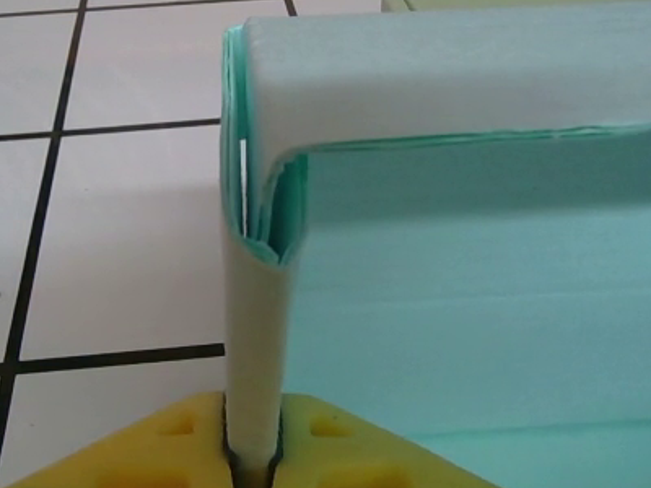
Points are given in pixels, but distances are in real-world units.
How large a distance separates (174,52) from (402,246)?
0.663ft

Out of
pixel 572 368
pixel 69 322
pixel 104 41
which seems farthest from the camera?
pixel 104 41

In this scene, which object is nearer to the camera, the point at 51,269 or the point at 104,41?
the point at 51,269

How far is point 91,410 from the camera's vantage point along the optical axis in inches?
5.92

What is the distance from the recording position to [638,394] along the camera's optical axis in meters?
0.147

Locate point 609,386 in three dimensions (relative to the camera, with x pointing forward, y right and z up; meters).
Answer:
(0.143, 0.058, -0.029)

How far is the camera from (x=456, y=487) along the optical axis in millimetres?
71

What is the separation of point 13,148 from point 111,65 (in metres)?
0.062

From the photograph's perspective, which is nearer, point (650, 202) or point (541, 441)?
point (650, 202)

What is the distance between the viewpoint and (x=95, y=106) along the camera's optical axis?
236 millimetres

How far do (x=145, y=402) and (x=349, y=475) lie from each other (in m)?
0.093

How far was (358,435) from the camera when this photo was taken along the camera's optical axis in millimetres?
80

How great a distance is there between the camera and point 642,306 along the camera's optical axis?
121mm

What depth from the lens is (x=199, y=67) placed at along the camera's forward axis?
0.847ft

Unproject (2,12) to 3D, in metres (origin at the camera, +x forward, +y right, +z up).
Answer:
(0.286, -0.155, 0.112)

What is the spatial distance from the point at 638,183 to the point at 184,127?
16.8 centimetres

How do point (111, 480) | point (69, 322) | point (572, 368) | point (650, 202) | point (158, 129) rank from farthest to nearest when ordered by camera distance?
point (158, 129) → point (69, 322) → point (572, 368) → point (650, 202) → point (111, 480)

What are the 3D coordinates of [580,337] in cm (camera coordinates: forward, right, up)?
(12.6, 4.6, -1.7)

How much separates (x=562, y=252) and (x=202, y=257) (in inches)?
4.27

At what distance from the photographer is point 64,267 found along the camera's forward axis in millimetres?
180

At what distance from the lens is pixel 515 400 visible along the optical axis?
0.468 feet

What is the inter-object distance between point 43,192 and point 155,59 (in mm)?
89
